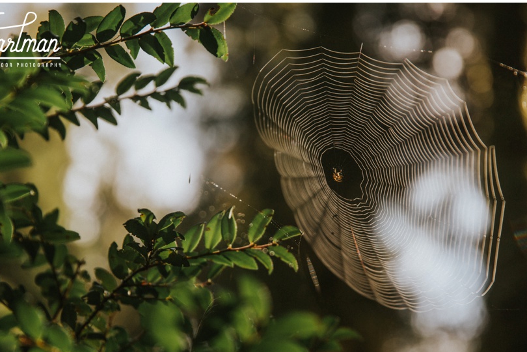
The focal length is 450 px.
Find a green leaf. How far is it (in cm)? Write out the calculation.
Location: (296, 326)
Edges: (267, 328), (321, 324)
Span in the image = √((321 − 267)² + (328 − 324)²) = 54 px
Actual span ≈ 2.7 cm
Distance from the camera = focal length × actual span / span in the image = 450 × 2.7 / 54 = 22.5 cm
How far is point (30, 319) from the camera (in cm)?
22.9
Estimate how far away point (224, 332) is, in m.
0.230
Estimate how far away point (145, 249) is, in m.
0.326
